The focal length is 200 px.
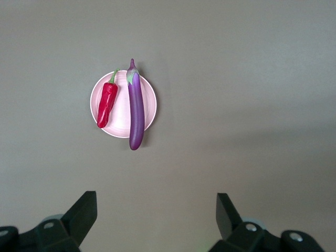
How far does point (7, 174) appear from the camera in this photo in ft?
2.189

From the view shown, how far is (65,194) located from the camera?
2.200 feet

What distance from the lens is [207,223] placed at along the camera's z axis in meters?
0.666

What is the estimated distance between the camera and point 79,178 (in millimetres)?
661

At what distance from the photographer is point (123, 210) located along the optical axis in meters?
0.671

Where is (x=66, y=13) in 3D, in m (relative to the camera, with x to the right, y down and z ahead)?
(-0.300, -0.334, 0.588)

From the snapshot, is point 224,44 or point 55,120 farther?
point 55,120

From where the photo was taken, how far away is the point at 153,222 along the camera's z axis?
673 millimetres

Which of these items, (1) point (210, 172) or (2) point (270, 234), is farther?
(1) point (210, 172)

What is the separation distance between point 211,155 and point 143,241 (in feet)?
1.233

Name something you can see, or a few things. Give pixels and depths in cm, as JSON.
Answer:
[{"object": "plate", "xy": [122, 111], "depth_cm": 61.9}]

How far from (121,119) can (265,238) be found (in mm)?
563

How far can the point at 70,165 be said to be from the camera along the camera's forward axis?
25.83 inches

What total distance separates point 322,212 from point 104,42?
859mm

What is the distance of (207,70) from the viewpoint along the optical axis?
0.596m

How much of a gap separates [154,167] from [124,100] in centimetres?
22.8

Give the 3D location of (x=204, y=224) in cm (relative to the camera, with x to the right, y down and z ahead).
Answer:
(11.3, 31.9, 66.7)

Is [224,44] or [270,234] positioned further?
[224,44]
